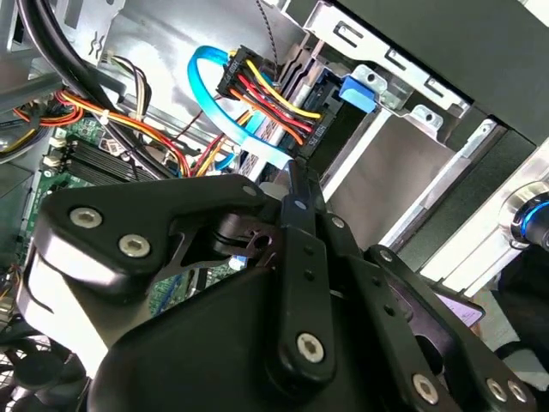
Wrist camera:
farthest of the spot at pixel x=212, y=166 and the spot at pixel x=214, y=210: spot at pixel x=212, y=166
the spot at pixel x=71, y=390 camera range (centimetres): 31.6
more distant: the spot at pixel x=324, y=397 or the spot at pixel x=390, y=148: spot at pixel x=390, y=148
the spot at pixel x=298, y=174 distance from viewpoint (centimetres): 14.4
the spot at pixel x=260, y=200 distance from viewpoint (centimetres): 11.2
